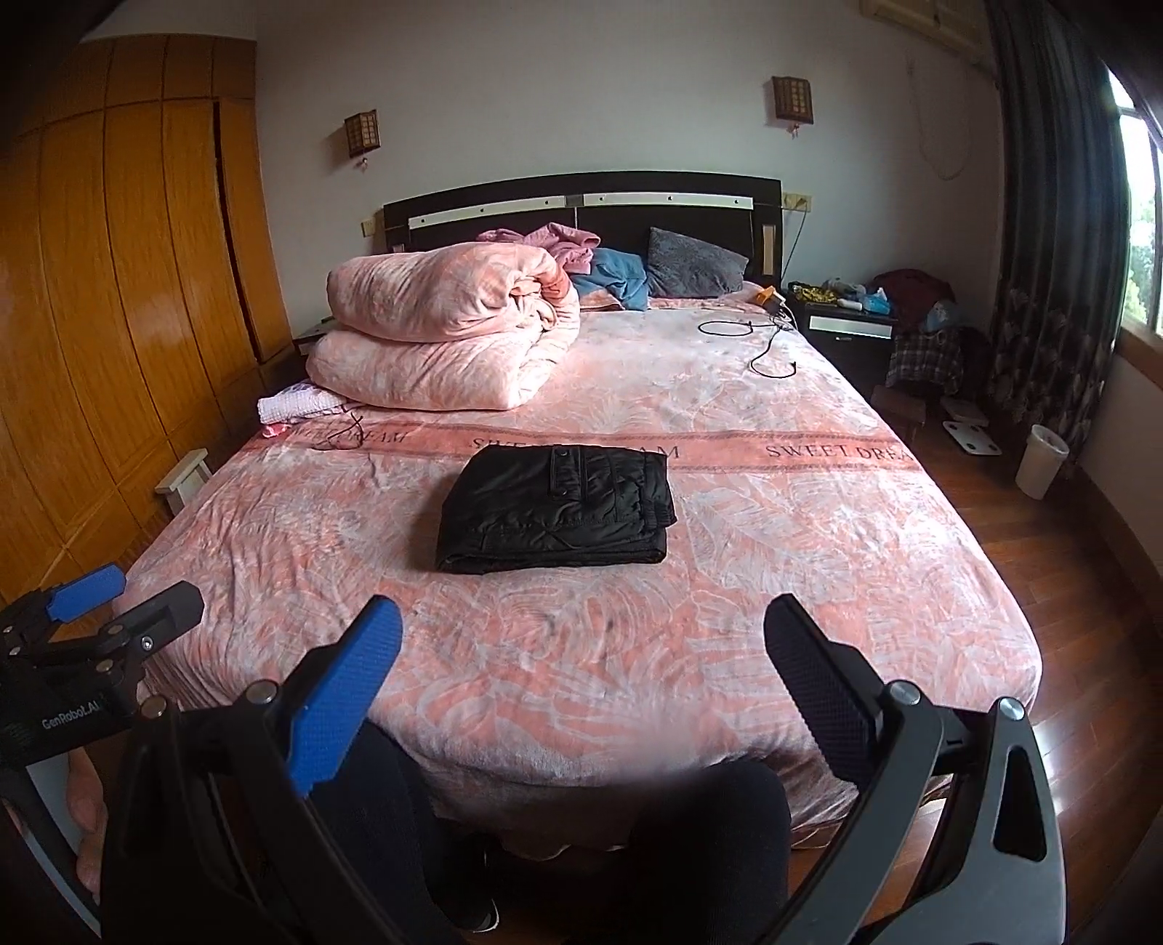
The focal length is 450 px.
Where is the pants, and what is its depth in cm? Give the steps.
Pixel: (557, 509)
Endpoints: (442, 509), (674, 509)
Size in pixels = 674 - 442 = 232 px
Actual size ≈ 33.9 cm
Depth = focal length · actual size / size in pixels = 450 · 33.9 / 232 = 65.8 cm
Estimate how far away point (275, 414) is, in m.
1.03
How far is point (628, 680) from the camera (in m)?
0.46
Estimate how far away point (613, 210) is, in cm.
181.8
